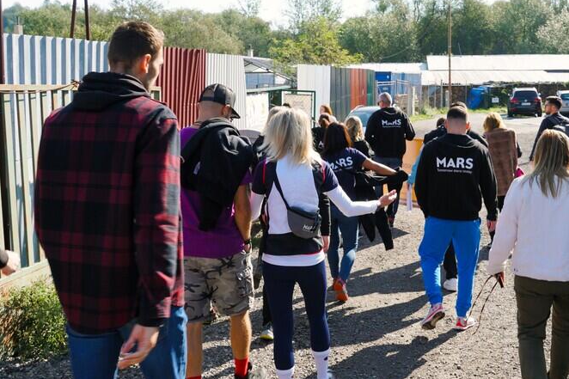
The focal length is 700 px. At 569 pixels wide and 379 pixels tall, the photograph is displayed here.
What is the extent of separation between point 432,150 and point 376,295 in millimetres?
1886

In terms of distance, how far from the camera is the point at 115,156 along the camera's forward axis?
8.64 ft

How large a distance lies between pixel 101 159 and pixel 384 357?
335 cm

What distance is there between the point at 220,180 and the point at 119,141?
1623 mm

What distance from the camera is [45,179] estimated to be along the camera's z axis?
2.77 metres

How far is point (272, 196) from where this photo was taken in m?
4.37

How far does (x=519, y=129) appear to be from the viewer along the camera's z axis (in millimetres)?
28457

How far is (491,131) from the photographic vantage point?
813 centimetres

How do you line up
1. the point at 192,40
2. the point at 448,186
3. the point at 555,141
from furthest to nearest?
the point at 192,40 > the point at 448,186 > the point at 555,141

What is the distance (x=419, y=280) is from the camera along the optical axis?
7.40 metres

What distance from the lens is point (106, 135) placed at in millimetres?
2654

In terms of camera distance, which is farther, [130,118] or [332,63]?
[332,63]

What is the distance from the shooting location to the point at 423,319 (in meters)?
6.19

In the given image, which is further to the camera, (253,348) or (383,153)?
(383,153)

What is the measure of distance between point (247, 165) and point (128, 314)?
179 cm

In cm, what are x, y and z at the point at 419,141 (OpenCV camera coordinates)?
(217, -77, 1113)

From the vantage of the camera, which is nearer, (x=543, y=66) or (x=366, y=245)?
(x=366, y=245)

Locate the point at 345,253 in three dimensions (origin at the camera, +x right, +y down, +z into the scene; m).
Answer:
(0.58, 0.61, 6.72)

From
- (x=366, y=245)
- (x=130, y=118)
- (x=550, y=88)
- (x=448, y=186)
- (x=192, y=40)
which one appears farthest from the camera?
(x=192, y=40)

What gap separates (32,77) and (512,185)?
14.4ft

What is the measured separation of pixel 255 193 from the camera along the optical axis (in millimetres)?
4456

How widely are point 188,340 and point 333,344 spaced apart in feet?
5.36

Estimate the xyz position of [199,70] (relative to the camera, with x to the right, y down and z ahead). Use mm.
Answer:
(-1181, -1681, 9979)
